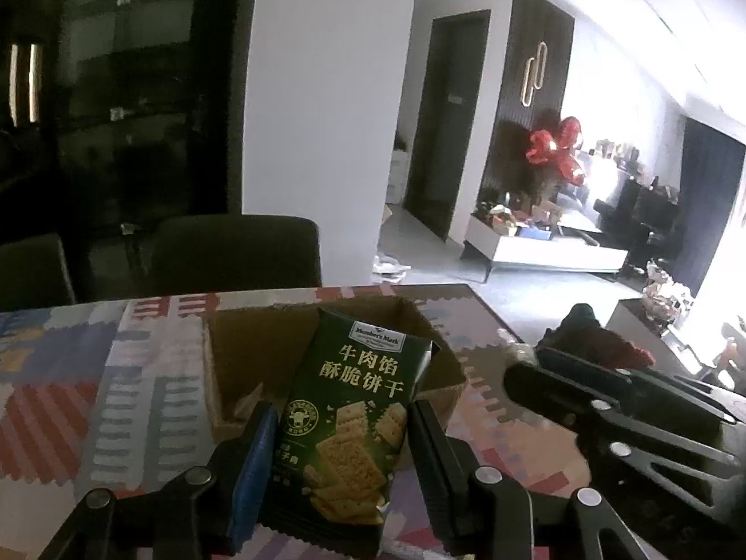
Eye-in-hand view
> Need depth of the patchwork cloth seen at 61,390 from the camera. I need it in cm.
about 40.2 cm
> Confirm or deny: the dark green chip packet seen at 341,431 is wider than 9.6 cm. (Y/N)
N
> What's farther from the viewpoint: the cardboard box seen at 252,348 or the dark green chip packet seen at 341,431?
the cardboard box
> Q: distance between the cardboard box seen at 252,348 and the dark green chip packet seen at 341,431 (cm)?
about 29.2 cm
